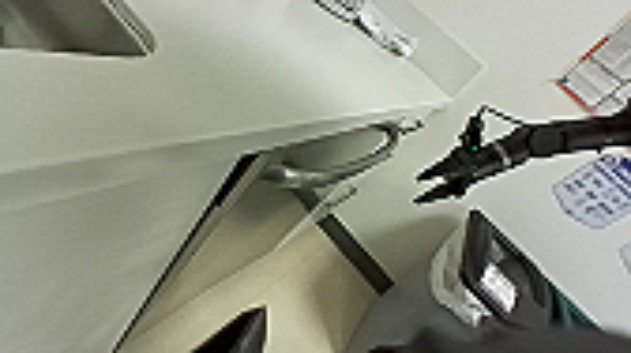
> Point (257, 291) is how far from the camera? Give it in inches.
51.0 in.
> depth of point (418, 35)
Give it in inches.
51.7 in.
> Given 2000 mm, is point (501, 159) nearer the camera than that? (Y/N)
Y.
